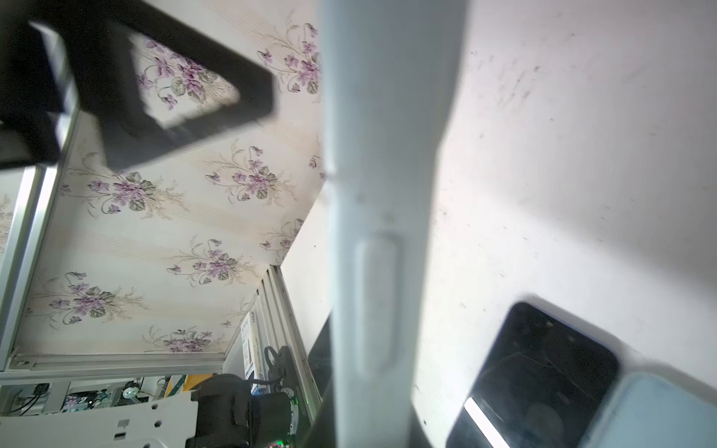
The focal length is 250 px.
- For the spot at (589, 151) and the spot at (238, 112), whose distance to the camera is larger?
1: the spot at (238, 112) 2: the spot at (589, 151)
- 2
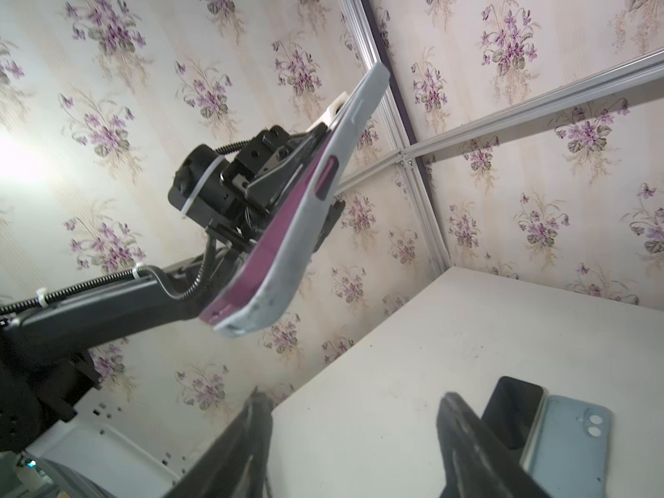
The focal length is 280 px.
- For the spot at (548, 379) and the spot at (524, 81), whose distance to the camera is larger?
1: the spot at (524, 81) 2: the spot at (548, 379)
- 1
